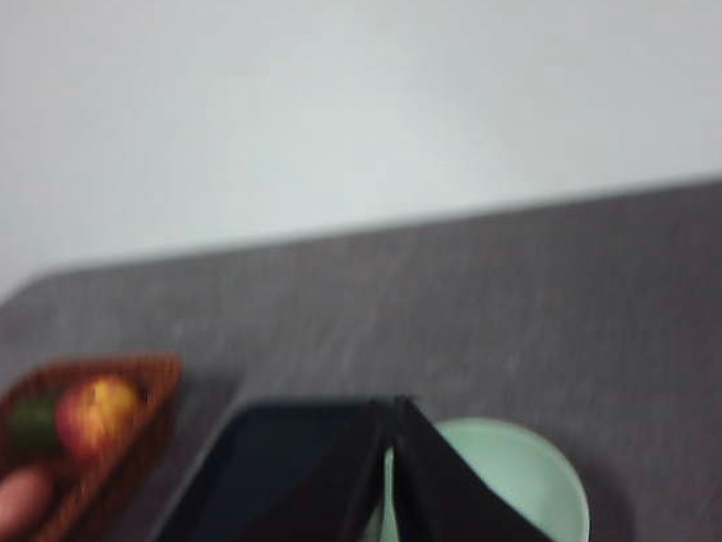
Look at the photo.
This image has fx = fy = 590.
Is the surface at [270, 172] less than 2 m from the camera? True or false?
True.
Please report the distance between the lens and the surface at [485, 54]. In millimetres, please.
632
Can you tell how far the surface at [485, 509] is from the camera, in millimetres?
80
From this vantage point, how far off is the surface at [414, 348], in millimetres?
550
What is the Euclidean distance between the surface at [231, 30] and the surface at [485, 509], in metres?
0.720
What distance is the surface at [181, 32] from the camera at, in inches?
28.6
